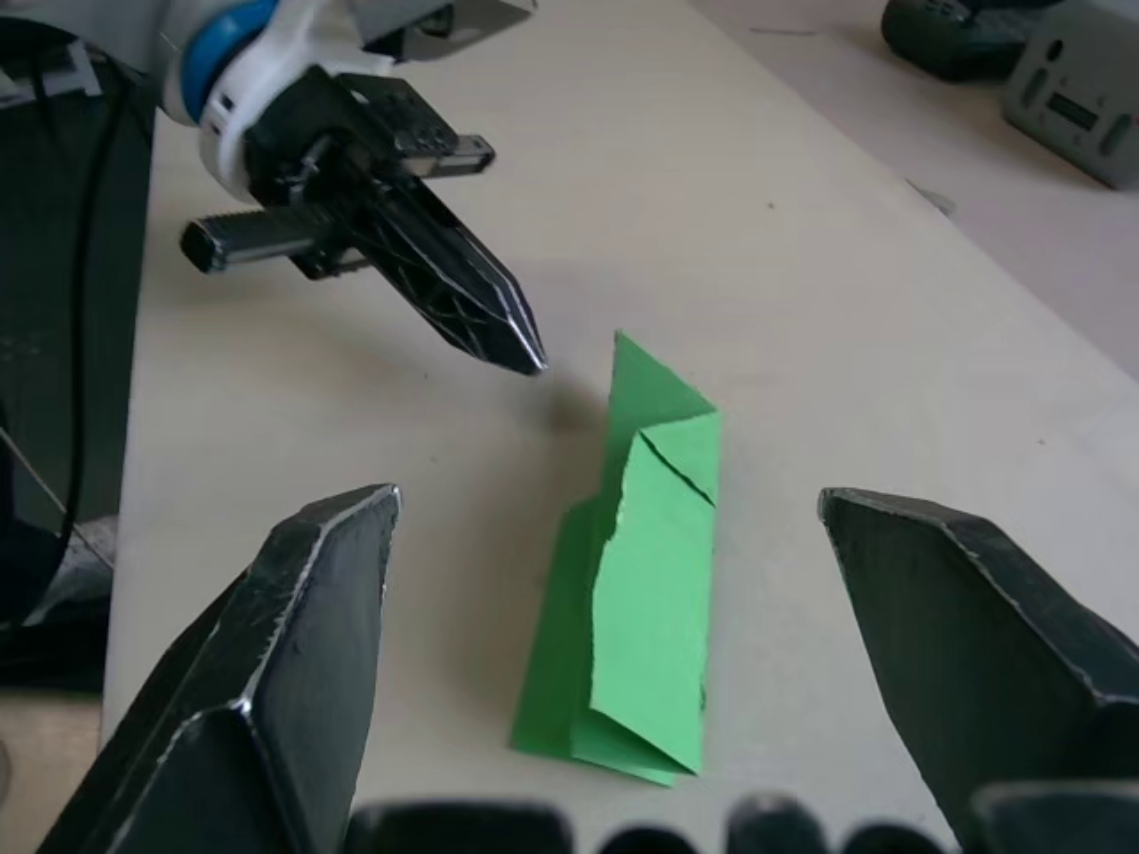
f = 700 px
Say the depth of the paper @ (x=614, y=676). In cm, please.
15.6
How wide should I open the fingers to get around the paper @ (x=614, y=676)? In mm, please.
46
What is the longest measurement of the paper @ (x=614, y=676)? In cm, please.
11.0
